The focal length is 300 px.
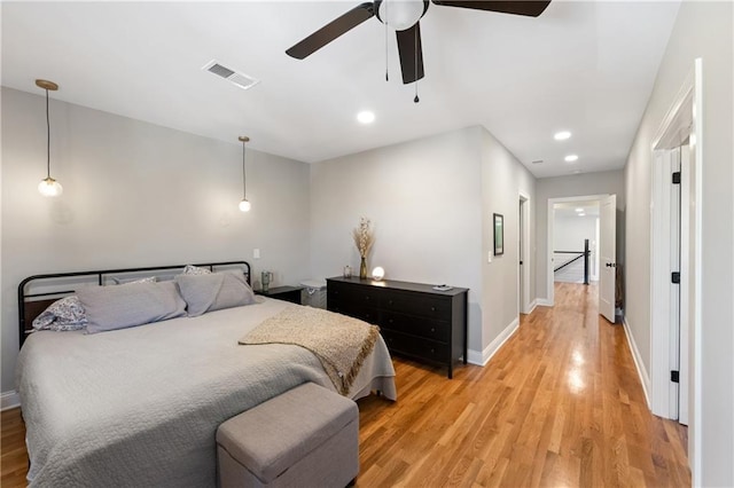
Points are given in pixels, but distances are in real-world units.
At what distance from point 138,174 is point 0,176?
0.91 m

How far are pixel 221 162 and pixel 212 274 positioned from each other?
1.49m

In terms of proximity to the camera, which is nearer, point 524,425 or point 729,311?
point 729,311

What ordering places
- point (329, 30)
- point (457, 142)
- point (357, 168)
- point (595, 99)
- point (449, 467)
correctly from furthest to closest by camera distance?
point (357, 168)
point (457, 142)
point (595, 99)
point (449, 467)
point (329, 30)

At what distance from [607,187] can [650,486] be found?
5.26 m

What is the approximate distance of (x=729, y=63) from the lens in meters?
1.07

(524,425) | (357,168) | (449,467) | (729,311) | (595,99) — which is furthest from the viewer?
(357,168)

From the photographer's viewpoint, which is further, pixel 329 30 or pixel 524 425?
pixel 524 425

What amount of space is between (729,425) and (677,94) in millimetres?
1647

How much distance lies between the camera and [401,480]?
171 cm

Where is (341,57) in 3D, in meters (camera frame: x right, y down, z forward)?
(-0.17, -1.26, 2.03)

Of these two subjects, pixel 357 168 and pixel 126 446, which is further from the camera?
pixel 357 168

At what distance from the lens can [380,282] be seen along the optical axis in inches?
150

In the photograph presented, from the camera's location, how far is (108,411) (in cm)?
126

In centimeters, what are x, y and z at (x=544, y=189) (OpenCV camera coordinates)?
(354, -109, 600)

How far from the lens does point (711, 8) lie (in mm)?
1219

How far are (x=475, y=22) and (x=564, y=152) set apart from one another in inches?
134

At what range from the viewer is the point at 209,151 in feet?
11.9

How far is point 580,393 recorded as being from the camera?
2635 mm

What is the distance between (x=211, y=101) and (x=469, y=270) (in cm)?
303

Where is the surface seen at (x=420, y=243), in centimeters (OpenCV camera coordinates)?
(65, -1, 368)

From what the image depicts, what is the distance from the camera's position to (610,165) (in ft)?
16.6

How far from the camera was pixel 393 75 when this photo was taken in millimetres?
2244
